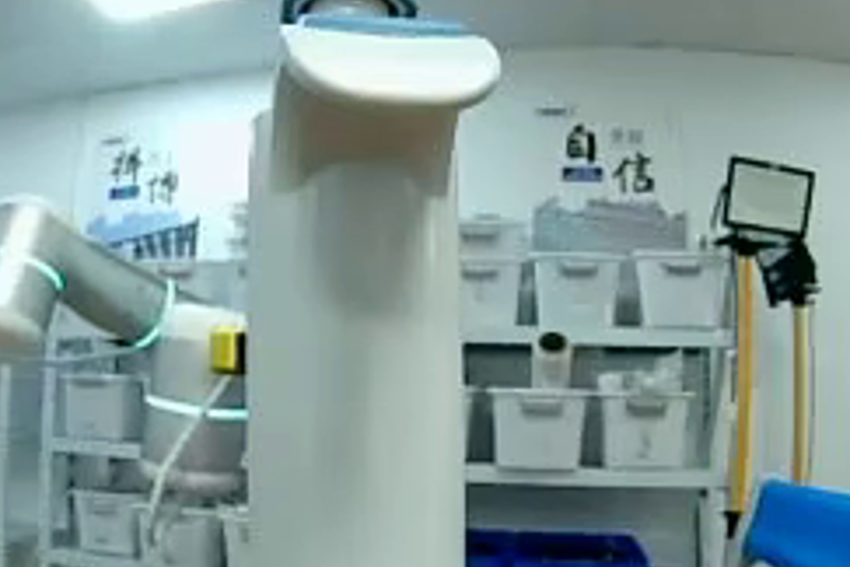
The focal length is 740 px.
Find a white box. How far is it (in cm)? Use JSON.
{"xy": [536, 421], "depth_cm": 207.3}
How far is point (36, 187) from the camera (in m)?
3.325
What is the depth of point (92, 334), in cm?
255.9
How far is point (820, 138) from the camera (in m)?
2.458
